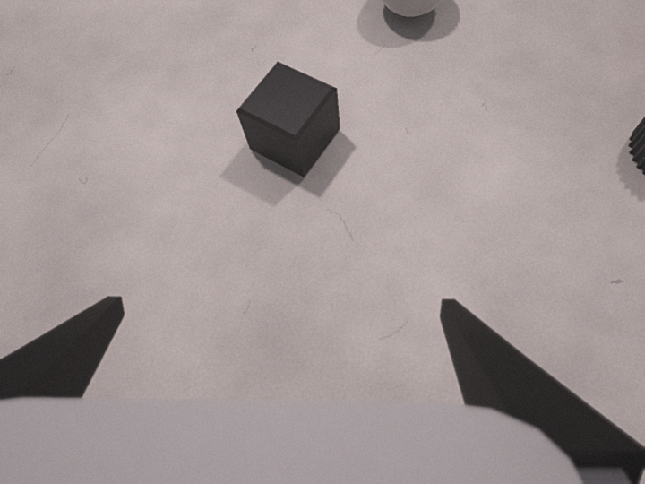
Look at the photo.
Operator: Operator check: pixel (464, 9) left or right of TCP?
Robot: right
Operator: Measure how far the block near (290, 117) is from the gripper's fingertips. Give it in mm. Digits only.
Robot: 84
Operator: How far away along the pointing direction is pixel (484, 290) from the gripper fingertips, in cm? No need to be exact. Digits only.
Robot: 5
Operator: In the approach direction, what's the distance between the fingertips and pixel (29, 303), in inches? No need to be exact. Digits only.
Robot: 2
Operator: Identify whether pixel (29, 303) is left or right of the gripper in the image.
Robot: left
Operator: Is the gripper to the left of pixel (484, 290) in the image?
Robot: Yes
